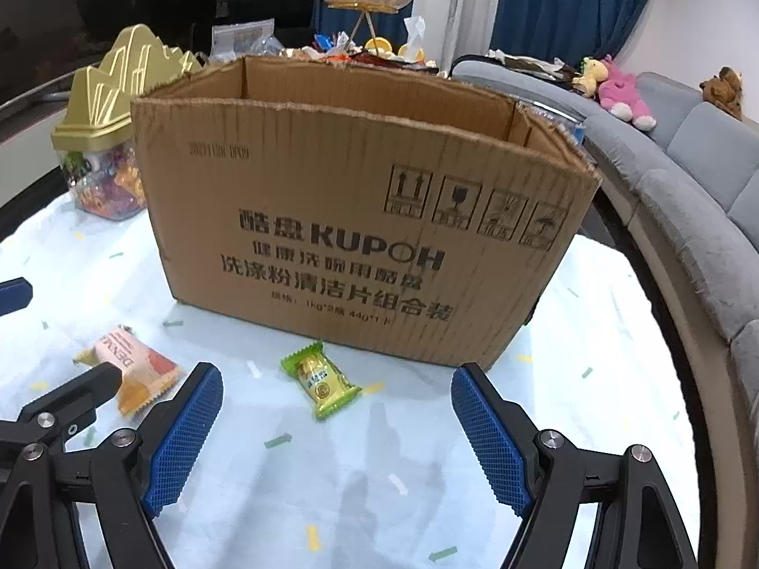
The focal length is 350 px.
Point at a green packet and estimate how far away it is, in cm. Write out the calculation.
Location: (318, 373)
Edge pixels: (302, 349), (341, 407)
Size in pixels = sqrt((341 - 302)**2 + (407 - 349)**2) = 70 px
Real size ~ 4.2 cm
Distance = focal length * real size / size in pixels = 350 * 4.2 / 70 = 21.0 cm
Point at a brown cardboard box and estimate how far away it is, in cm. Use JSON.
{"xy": [359, 207], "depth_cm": 15.3}
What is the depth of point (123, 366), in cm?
16.8
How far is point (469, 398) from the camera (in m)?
0.098
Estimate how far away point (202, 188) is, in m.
0.165
